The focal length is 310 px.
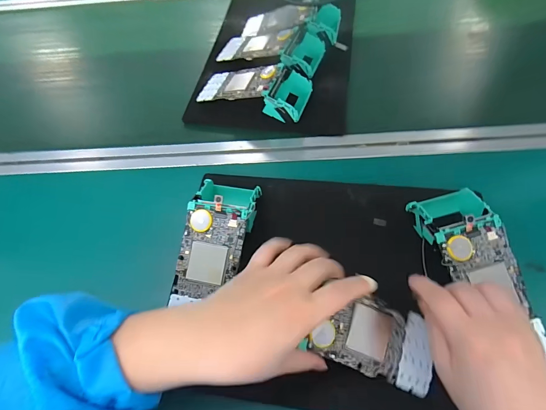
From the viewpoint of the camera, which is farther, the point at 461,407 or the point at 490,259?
the point at 490,259

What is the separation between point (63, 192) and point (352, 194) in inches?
35.96

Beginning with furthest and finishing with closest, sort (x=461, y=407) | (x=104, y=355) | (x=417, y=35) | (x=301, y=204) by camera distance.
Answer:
(x=417, y=35) > (x=301, y=204) > (x=461, y=407) > (x=104, y=355)

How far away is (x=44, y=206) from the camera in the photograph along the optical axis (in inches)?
34.87

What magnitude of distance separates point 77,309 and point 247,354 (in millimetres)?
143

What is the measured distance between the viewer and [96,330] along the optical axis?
0.234m

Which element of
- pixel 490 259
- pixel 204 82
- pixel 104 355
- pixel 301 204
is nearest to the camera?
pixel 104 355

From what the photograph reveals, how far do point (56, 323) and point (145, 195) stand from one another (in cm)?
102.2

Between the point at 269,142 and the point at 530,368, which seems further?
the point at 269,142

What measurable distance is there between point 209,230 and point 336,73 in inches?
13.67

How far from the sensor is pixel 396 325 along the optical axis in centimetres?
29.5

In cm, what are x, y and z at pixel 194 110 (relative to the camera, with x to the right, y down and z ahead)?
(-12.3, -14.7, 48.6)

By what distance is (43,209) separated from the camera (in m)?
0.883

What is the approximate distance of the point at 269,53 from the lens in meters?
0.488

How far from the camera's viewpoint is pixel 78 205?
0.987 metres

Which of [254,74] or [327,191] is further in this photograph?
[254,74]

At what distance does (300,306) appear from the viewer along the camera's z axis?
9.44 inches

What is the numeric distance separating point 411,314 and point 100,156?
465 mm

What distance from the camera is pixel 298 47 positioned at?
505 mm

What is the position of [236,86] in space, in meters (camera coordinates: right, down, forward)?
(-0.055, -0.179, 0.468)

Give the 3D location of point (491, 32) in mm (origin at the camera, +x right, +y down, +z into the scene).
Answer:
(664, -524, 945)

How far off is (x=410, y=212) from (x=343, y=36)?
357mm

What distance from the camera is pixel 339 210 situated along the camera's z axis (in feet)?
1.242
